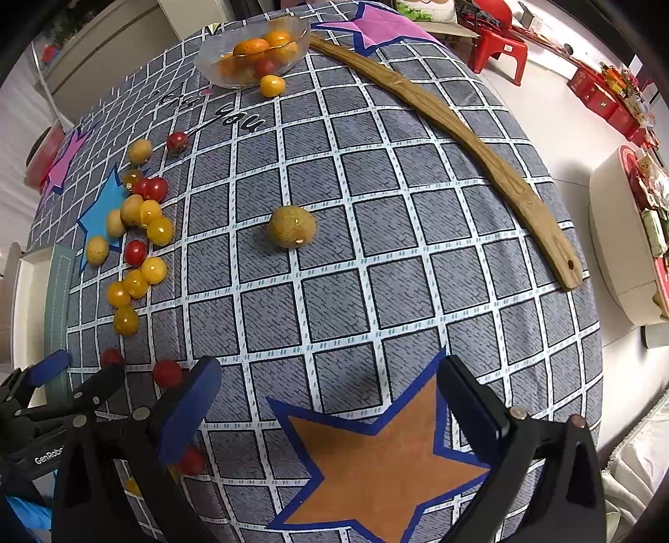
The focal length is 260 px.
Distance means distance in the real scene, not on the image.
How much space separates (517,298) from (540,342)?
1.44 inches

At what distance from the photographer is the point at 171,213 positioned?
0.173 metres

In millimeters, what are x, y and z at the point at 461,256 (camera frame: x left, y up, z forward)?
(-83, 18, 144)

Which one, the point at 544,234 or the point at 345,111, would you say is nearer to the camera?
the point at 544,234

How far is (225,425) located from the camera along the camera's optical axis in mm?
136

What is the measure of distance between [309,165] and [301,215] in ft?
0.176

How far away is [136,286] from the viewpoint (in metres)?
0.148

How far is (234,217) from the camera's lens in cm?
16.4

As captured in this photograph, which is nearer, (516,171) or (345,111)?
(516,171)

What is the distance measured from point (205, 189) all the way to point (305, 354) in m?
0.143

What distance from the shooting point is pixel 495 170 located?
0.481ft

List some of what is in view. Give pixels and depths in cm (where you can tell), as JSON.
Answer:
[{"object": "lone longan", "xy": [291, 227], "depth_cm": 13.8}, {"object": "long wooden stick", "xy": [494, 166], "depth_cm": 14.7}, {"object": "orange star", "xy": [376, 459], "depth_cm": 12.4}, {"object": "glass bowl", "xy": [255, 48]}]

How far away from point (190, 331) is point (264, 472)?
10.4 cm

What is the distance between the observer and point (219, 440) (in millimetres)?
134

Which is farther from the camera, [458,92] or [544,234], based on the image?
[458,92]

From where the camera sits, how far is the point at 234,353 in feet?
0.478

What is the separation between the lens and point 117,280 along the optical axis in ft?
0.548

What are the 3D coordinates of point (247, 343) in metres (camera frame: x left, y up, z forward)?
(0.048, -0.035, 0.146)
